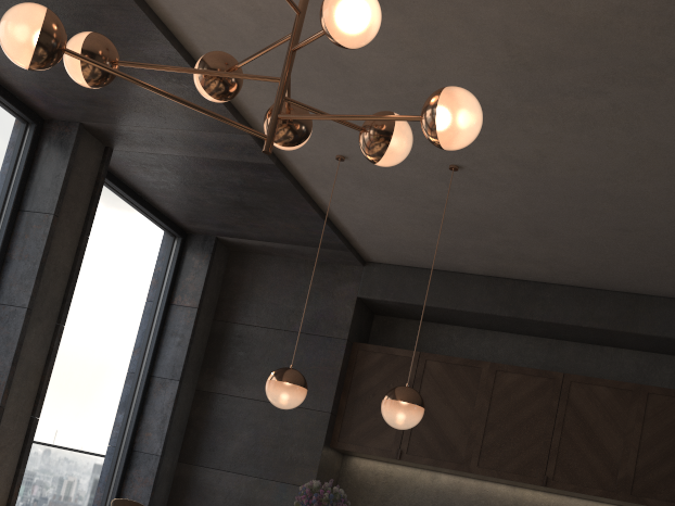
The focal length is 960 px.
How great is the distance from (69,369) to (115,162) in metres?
1.45

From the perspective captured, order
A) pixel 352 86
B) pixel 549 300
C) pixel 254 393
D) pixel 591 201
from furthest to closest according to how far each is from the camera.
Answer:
1. pixel 254 393
2. pixel 549 300
3. pixel 591 201
4. pixel 352 86

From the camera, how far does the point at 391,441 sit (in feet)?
23.8

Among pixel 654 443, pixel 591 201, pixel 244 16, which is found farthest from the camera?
pixel 654 443

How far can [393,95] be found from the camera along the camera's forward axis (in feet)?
16.2

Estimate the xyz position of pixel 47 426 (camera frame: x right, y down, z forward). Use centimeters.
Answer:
(-197, 117, 651)

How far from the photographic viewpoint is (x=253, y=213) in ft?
23.2

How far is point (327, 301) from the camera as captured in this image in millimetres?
7697

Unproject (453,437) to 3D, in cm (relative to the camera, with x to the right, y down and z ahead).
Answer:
(87, 139, 712)

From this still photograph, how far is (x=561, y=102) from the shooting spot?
181 inches

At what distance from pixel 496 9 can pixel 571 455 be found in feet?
12.6

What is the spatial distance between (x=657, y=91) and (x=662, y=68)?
19 centimetres

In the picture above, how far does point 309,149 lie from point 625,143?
1.89 metres

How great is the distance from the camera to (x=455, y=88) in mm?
2984

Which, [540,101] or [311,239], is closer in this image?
[540,101]

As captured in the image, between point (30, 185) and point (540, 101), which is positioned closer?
point (540, 101)

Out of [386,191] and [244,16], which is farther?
[386,191]

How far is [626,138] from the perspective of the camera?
477 centimetres

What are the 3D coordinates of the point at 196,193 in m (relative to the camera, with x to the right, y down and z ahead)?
(-0.98, -0.40, 6.94)

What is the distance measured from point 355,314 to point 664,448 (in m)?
2.58

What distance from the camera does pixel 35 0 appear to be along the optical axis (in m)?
4.80

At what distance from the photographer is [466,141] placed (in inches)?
118

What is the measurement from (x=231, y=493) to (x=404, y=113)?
3649 mm
